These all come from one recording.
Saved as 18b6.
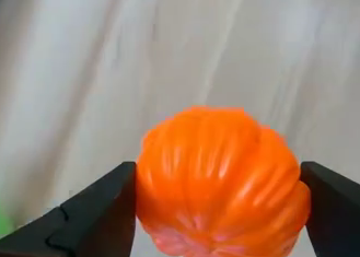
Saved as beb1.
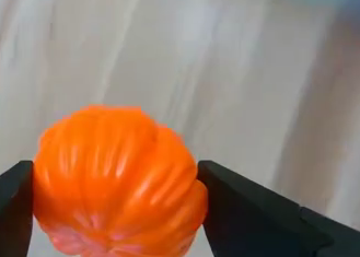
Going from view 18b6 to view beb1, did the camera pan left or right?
Right
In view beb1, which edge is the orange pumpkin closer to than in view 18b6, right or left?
Left
